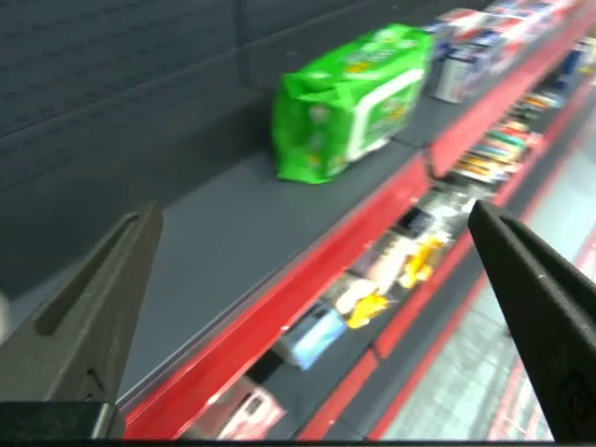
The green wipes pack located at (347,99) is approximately 110 mm in width.
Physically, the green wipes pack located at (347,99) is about 188 mm in length.
